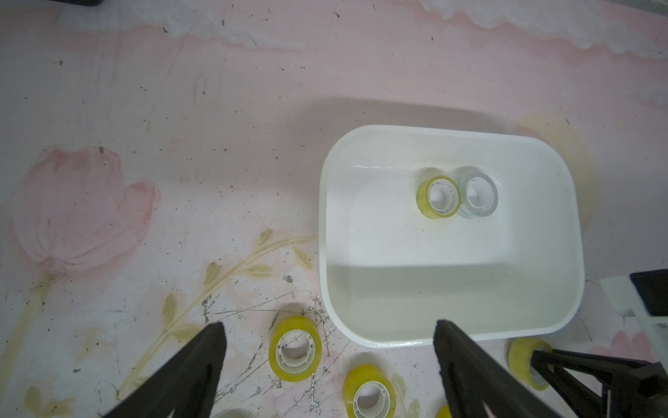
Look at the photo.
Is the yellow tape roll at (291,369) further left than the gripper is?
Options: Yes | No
Yes
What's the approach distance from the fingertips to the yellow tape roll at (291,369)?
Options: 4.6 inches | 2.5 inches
2.5 inches
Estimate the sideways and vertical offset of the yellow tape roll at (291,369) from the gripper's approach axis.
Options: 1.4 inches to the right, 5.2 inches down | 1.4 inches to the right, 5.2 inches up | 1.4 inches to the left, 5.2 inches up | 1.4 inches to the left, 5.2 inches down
1.4 inches to the left, 5.2 inches down
